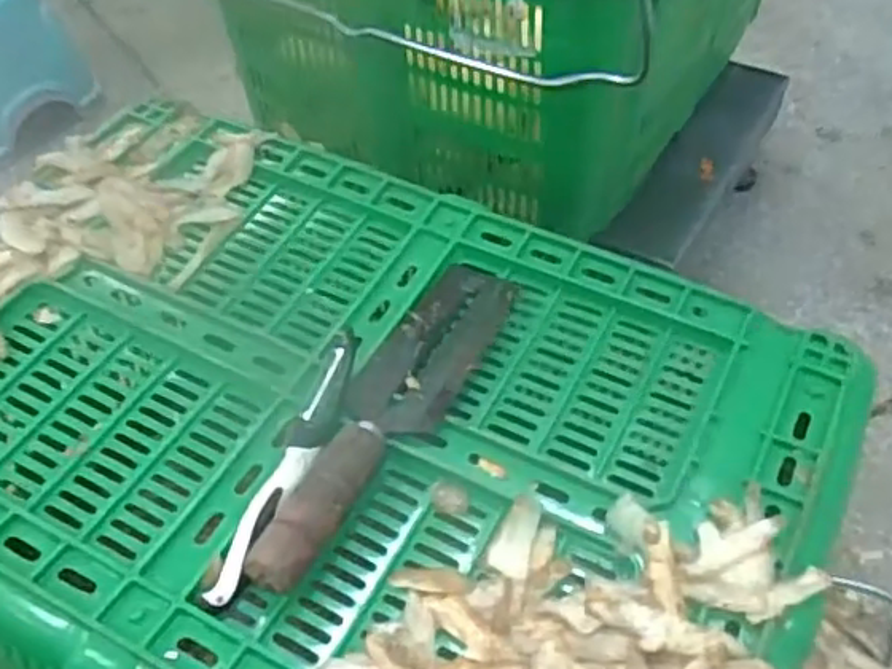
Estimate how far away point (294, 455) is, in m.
0.48
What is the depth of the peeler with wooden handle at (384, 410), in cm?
51.9
